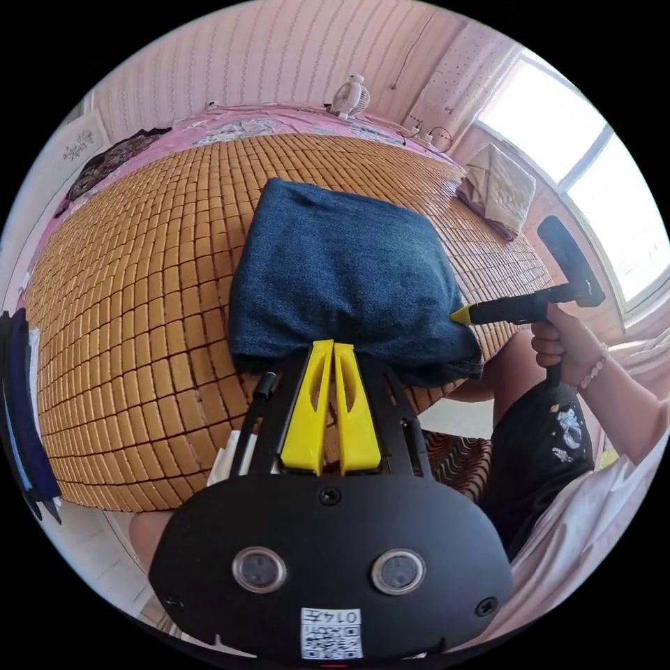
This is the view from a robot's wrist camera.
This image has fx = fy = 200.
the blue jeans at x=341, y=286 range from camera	17.9 cm
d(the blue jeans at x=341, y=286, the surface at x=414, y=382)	12.2 cm
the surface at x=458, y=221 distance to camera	38.3 cm
